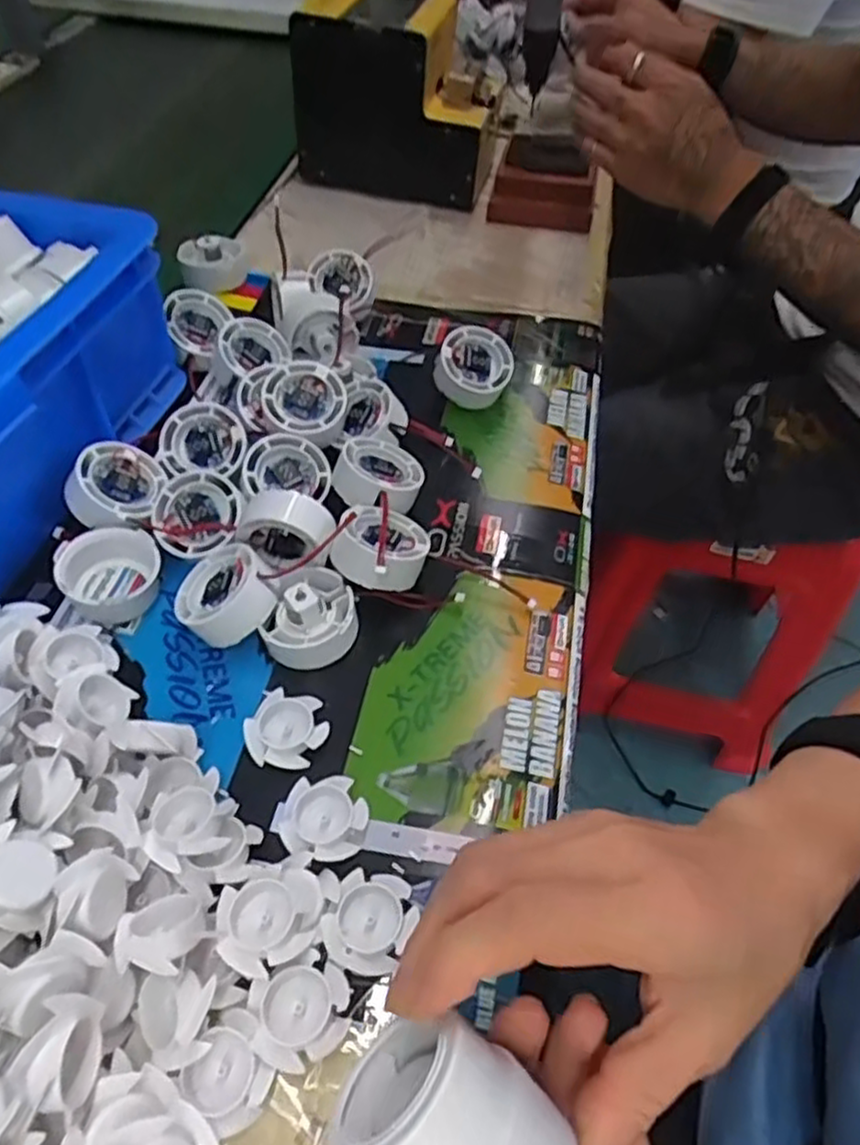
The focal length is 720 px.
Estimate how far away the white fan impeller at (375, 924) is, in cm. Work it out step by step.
Opposite edges: (393, 876), (345, 971)
True size ≈ 4.6 cm
Size in the image = sqrt((393 - 345)^2 + (971 - 876)^2) = 106 px
Depth = focal length * true size / size in the image = 720 * 4.6 / 106 = 31.2 cm
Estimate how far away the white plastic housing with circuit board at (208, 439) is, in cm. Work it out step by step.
Opposite edges: (158, 440), (248, 440)
True size ≈ 5.8 cm
Size in the image = 248 - 158 = 90 px
Depth = focal length * true size / size in the image = 720 * 5.8 / 90 = 46.4 cm
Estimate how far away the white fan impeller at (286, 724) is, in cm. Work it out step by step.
Opposite edges: (242, 729), (329, 729)
True size ≈ 4.5 cm
Size in the image = 329 - 242 = 87 px
Depth = focal length * true size / size in the image = 720 * 4.5 / 87 = 37.2 cm
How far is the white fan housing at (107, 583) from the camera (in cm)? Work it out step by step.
Opposite edges: (52, 572), (160, 572)
True size ≈ 6.2 cm
Size in the image = 160 - 52 = 108 px
Depth = focal length * true size / size in the image = 720 * 6.2 / 108 = 41.3 cm
